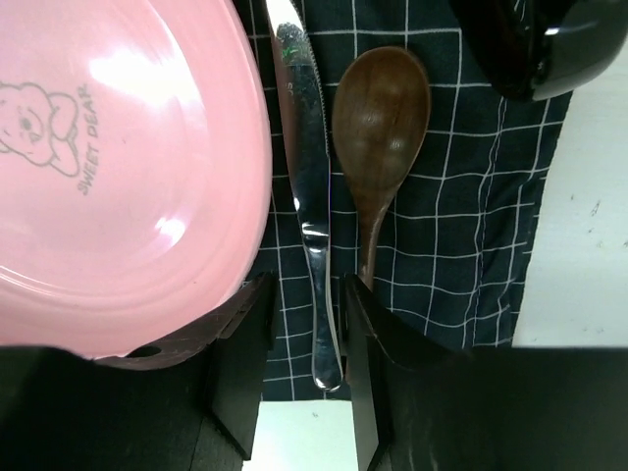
### the depth at point [605, 222] (cm)?
15.2

### the depth at point [145, 242] (cm)?
16.6

### the depth at point [339, 447] (cm)?
23.7

### the depth at point [227, 183] (cm)?
14.2

